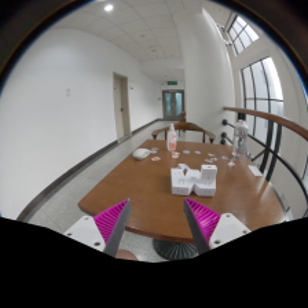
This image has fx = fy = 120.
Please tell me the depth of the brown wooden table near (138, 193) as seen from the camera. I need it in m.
About 0.36 m.

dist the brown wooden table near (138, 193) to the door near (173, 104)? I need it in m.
About 7.42 m.

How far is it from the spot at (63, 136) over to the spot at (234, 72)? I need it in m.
About 7.35 m.

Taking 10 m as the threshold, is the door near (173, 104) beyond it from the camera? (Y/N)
N.

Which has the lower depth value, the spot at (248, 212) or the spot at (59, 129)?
The spot at (248, 212).

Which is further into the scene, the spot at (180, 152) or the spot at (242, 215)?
The spot at (180, 152).

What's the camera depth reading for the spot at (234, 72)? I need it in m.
About 3.99 m.

